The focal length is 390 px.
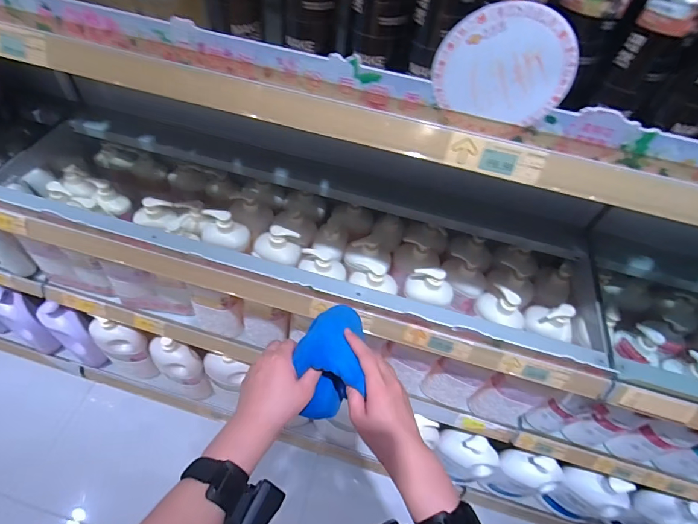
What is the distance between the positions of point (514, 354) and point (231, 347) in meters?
0.637

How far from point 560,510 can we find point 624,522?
0.153 metres

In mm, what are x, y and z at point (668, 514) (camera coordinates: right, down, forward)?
(767, 609, 975)

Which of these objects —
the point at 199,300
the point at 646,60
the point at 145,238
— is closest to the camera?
the point at 646,60

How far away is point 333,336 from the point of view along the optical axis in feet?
1.508

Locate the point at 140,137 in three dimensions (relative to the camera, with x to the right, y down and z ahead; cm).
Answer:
(-47.7, -28.5, 87.1)

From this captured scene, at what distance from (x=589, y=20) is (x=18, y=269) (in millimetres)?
1213

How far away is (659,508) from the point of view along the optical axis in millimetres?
982

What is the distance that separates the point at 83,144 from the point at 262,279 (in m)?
0.658

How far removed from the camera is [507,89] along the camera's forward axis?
0.419 meters

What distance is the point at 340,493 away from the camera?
3.926 feet

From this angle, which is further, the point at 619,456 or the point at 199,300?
the point at 619,456

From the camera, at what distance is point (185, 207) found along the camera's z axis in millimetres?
883

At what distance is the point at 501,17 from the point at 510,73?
2.22 inches

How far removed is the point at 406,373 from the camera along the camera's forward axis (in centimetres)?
82.3

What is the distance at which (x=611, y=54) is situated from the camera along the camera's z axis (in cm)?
39.3

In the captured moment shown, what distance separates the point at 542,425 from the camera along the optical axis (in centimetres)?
90.4

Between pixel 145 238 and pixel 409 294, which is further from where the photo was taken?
pixel 409 294

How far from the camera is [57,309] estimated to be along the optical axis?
100.8cm

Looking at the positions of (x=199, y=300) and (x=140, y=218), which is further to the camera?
(x=140, y=218)

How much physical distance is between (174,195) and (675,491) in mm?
1395

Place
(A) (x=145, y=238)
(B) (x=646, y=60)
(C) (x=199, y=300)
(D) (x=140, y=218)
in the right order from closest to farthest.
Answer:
(B) (x=646, y=60)
(A) (x=145, y=238)
(C) (x=199, y=300)
(D) (x=140, y=218)

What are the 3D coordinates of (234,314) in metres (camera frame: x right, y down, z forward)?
(-0.257, 0.118, 0.862)
